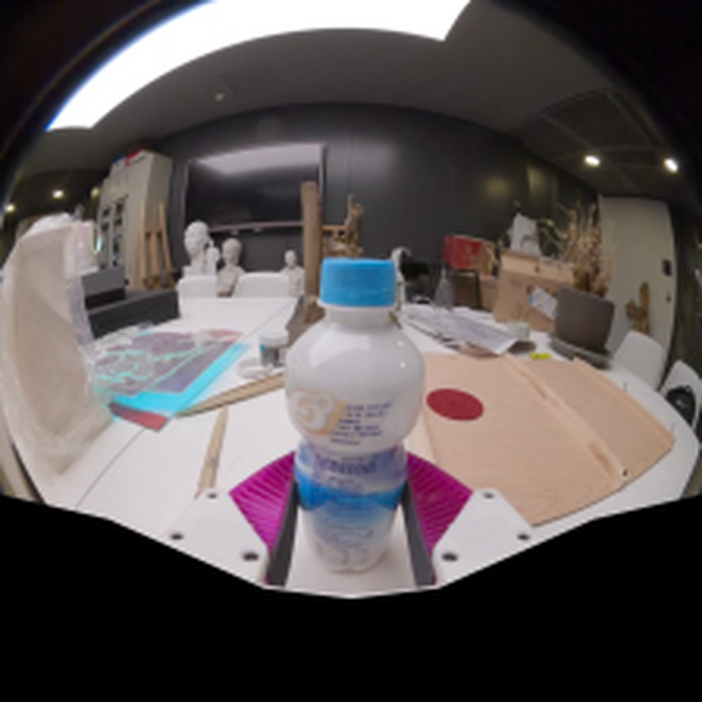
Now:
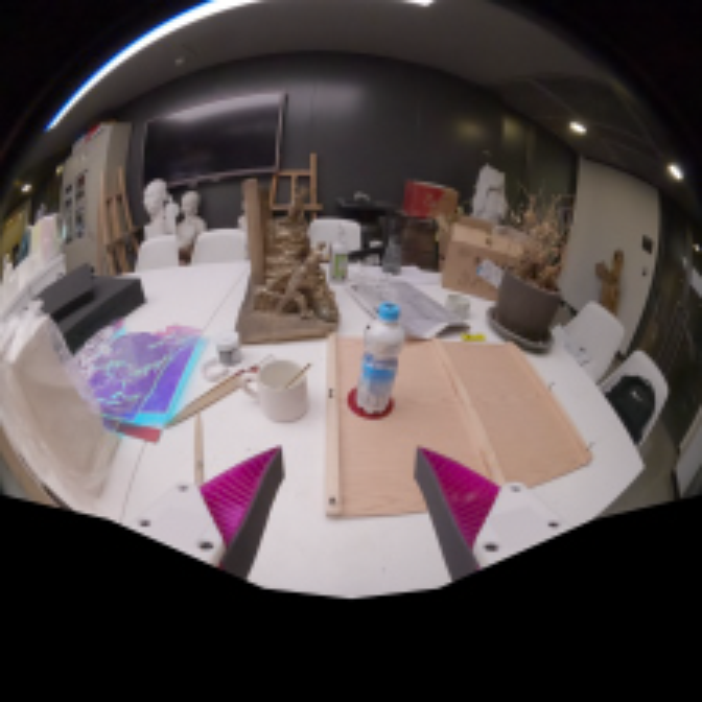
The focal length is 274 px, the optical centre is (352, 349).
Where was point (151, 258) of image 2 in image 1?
[189, 291]
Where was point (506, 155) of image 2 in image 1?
[533, 205]
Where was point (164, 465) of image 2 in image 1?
[160, 456]
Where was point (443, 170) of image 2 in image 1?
[478, 225]
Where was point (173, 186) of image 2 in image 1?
[215, 231]
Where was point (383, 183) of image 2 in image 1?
[422, 240]
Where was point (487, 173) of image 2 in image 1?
[520, 222]
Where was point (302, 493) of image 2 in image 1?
hidden
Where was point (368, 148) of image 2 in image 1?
[405, 205]
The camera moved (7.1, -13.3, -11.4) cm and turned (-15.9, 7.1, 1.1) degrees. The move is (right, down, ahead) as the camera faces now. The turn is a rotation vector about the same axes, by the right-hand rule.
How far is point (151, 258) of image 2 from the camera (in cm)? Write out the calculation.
In image 1: (189, 291)
Lens distortion: too large to triangulate
Depth ≈ 148.4 cm
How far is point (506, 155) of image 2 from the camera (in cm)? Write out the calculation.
In image 1: (533, 205)
Lens distortion: too large to triangulate
Depth ≈ 210.8 cm
